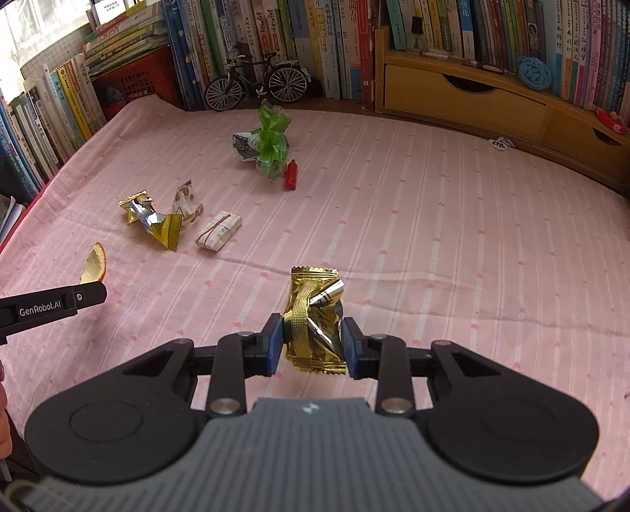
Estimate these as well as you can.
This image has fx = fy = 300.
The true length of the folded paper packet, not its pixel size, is 0.044m.
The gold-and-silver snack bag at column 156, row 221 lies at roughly 0.269m from the camera.
